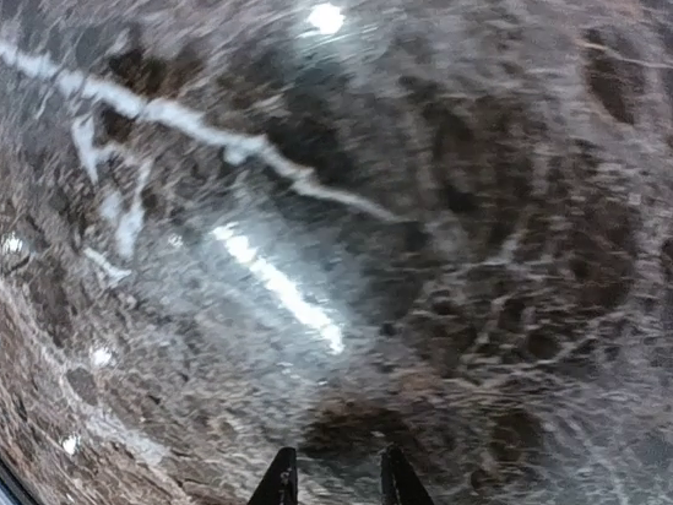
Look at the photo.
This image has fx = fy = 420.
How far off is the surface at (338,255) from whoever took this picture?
88 mm
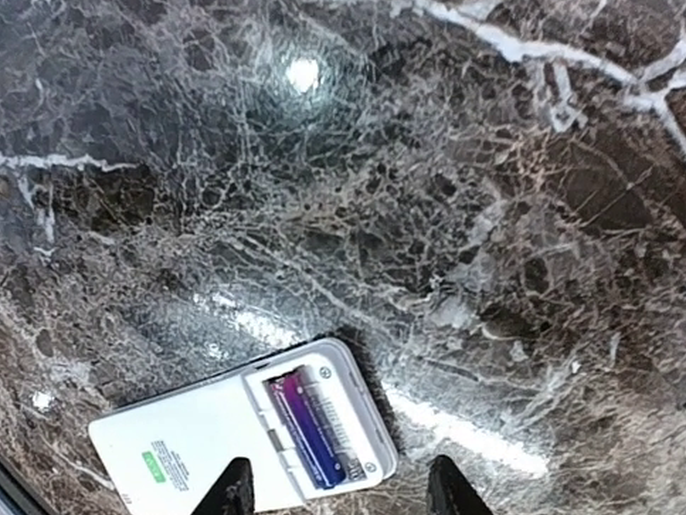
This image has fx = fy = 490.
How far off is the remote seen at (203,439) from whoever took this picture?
170 mm
